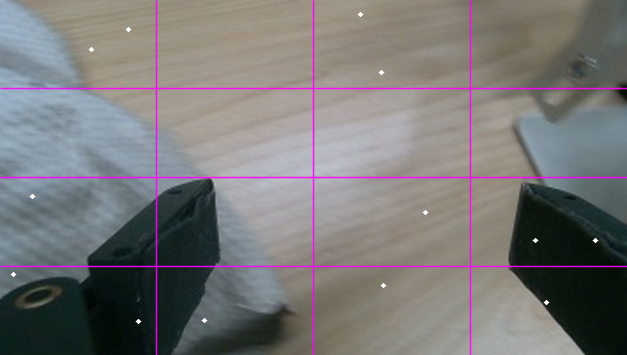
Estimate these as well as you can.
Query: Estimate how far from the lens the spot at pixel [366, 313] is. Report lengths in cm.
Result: The distance from the camera to the spot at pixel [366, 313] is 13.3 cm.
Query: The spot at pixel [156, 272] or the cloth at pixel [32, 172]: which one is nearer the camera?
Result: The nearer to the camera, of the spot at pixel [156, 272] and the cloth at pixel [32, 172], is the spot at pixel [156, 272].
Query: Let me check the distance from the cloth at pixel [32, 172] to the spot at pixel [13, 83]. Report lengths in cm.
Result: The straight-line distance between the cloth at pixel [32, 172] and the spot at pixel [13, 83] is 2.4 cm.
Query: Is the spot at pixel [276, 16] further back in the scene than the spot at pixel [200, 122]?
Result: yep
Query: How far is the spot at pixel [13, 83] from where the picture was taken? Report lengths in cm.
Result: The spot at pixel [13, 83] is at a depth of 10.1 cm.
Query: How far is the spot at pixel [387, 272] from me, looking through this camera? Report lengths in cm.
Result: The camera sees the spot at pixel [387, 272] at a depth of 14.1 cm.
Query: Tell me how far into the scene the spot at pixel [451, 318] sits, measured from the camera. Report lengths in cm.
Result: By my estimate, the spot at pixel [451, 318] is 13.8 cm from the camera.
